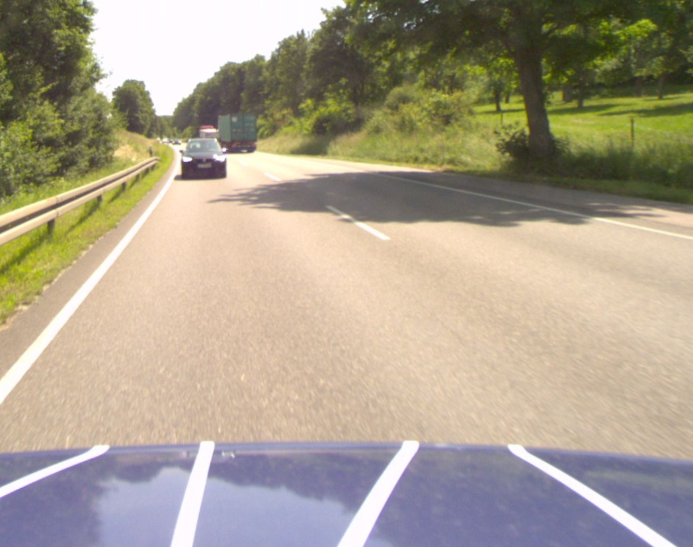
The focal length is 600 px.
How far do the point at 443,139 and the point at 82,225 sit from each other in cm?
2521

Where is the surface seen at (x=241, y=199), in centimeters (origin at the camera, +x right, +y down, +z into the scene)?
(-282, -188, 1569)

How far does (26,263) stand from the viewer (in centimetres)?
732

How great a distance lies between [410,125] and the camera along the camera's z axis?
1667 inches

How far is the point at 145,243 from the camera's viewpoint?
938 cm

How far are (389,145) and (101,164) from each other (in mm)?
21829

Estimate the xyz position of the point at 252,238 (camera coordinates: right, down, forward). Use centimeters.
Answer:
(-160, -57, 1006)

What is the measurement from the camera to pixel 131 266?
25.3ft

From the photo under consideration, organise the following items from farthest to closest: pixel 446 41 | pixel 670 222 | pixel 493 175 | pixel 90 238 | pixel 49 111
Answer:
pixel 493 175 → pixel 446 41 → pixel 49 111 → pixel 670 222 → pixel 90 238

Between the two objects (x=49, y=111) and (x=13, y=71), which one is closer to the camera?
(x=13, y=71)

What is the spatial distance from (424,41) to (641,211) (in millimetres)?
10908

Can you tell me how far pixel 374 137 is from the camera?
42441 mm

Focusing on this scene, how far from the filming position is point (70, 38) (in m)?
16.3

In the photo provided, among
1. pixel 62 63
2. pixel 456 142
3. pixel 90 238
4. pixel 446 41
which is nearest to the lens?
pixel 90 238

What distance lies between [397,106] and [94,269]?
42.2m

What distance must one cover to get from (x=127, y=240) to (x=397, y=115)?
3974 centimetres

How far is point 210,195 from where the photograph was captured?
16.8 meters

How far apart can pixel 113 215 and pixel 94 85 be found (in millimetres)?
10989

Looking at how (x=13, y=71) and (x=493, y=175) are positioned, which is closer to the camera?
(x=13, y=71)

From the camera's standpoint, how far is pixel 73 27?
1748 cm

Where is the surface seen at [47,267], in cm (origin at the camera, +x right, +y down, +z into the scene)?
(-378, 1, 719)

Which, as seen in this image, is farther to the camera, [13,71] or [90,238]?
[13,71]

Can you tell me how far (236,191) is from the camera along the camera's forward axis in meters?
18.4
